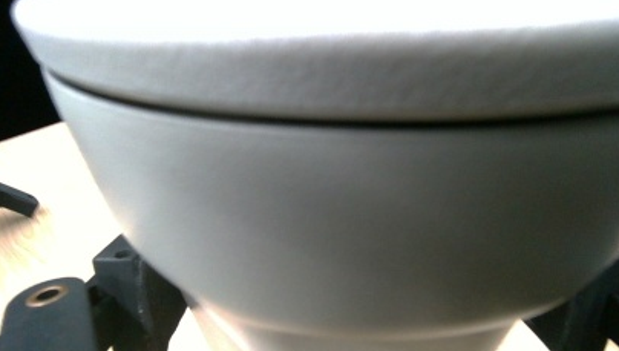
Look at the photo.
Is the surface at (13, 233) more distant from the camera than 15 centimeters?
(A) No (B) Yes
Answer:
(B)
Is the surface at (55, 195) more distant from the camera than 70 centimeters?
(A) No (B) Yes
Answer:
(A)
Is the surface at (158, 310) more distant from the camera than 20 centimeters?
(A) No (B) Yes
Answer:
(A)
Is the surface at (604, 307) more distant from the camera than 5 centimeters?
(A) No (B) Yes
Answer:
(B)
